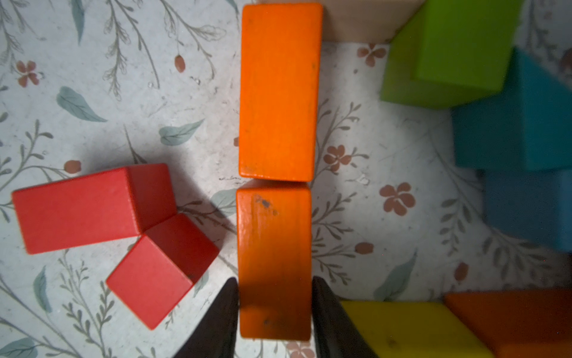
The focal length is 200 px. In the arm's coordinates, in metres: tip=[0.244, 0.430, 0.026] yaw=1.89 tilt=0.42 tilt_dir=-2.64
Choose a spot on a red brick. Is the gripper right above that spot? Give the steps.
Red brick: at (77, 210)
Where the gripper would land: (278, 290)
Error right in the image: about -0.085 m
Error up in the image: about 0.036 m
Image right, in the arm's axes = (cos(yaw), sin(yaw)) = (cos(1.89), sin(1.89)) = (-0.314, 0.949)
Image up, in the arm's axes = (-sin(yaw), cos(yaw)) = (-0.949, -0.314)
Move = error right * image right + error up * image up = -0.085 * (-0.314, 0.949) + 0.036 * (-0.949, -0.314) = (-0.007, -0.092) m
New position = tip + move = (0.244, 0.430) + (-0.007, -0.092) = (0.237, 0.338) m
Length of the move = sqrt((-0.007)^2 + (-0.092)^2) = 0.092 m
Lined up (within 0.02 m)? 0.092 >= 0.02, so no
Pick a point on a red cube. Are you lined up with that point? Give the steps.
Red cube: at (152, 285)
Where the gripper would land: (278, 290)
Error right in the image: about -0.053 m
Error up in the image: about 0.006 m
Image right, in the arm's axes = (cos(yaw), sin(yaw)) = (cos(1.89), sin(1.89)) = (-0.314, 0.949)
Image up, in the arm's axes = (-sin(yaw), cos(yaw)) = (-0.949, -0.314)
Move = error right * image right + error up * image up = -0.053 * (-0.314, 0.949) + 0.006 * (-0.949, -0.314) = (0.011, -0.052) m
New position = tip + move = (0.244, 0.430) + (0.011, -0.052) = (0.255, 0.378) m
Length of the move = sqrt(0.011^2 + (-0.052)^2) = 0.053 m
Lined up (within 0.02 m)? 0.053 >= 0.02, so no
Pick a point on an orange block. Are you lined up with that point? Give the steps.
Orange block: at (273, 241)
Where the gripper would land: (278, 290)
Error right in the image: about -0.001 m
Error up in the image: about 0.027 m
Image right, in the arm's axes = (cos(yaw), sin(yaw)) = (cos(1.89), sin(1.89)) = (-0.314, 0.949)
Image up, in the arm's axes = (-sin(yaw), cos(yaw)) = (-0.949, -0.314)
Move = error right * image right + error up * image up = -0.001 * (-0.314, 0.949) + 0.027 * (-0.949, -0.314) = (-0.025, -0.009) m
New position = tip + move = (0.244, 0.430) + (-0.025, -0.009) = (0.219, 0.421) m
Length of the move = sqrt((-0.025)^2 + (-0.009)^2) = 0.027 m
Lined up (within 0.02 m)? 0.027 >= 0.02, so no
